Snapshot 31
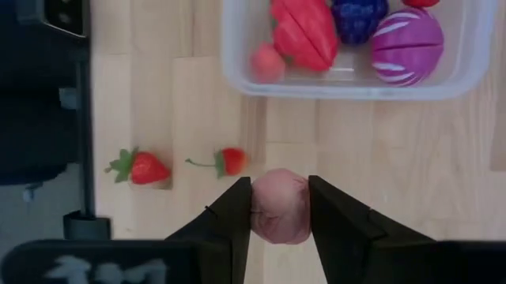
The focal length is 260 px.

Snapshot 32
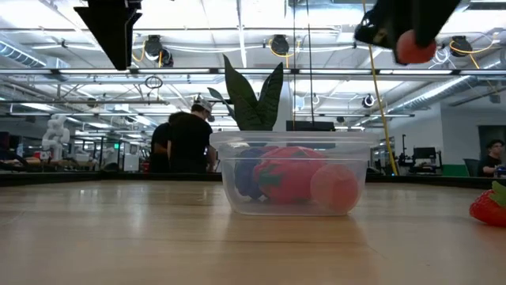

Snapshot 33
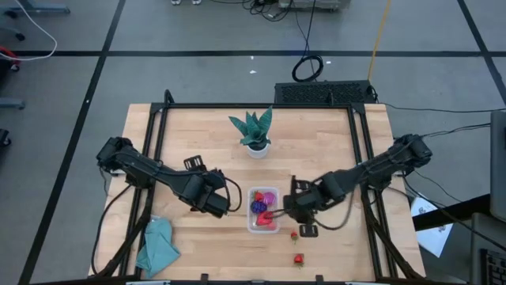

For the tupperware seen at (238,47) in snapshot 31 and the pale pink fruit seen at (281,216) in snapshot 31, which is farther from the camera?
The tupperware
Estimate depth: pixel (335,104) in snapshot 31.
23 centimeters
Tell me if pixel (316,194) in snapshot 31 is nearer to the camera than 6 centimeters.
No
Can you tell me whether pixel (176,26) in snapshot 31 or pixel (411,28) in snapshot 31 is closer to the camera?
Pixel (411,28) in snapshot 31
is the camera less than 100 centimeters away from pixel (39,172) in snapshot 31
Yes
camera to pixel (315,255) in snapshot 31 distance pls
24 centimeters
